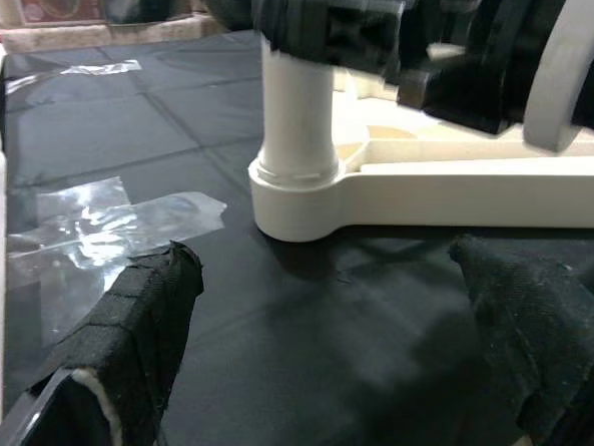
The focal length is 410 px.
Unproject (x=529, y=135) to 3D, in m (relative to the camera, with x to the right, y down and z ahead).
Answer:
(0.061, -0.023, 0.107)

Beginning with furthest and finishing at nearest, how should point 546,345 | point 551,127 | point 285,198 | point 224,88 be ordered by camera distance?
point 224,88, point 285,198, point 551,127, point 546,345

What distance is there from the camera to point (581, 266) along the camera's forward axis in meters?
0.211

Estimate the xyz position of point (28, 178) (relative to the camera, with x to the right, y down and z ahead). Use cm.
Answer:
(-19.0, -3.1, 28.9)

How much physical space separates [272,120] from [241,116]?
8.14 inches

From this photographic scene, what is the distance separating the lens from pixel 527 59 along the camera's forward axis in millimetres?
102

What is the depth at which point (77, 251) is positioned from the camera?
218 millimetres

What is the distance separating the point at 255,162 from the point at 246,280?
7.2 cm

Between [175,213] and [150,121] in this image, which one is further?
[150,121]

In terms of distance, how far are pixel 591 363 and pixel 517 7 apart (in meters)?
0.082

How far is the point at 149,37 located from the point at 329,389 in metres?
0.885

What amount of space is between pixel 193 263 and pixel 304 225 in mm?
132

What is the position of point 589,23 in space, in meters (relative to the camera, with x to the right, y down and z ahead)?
(0.064, -0.044, 0.089)

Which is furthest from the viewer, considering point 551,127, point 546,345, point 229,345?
point 229,345

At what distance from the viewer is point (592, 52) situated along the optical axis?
0.091 metres

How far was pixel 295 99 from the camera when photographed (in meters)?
0.199

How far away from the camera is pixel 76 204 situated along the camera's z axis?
10.16 inches

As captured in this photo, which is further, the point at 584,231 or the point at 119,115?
the point at 119,115

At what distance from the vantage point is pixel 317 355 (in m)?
0.161

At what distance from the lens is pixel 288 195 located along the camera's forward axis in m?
0.219

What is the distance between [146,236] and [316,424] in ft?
0.457

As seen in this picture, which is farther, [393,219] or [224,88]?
[224,88]

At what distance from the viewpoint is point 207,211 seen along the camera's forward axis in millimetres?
248
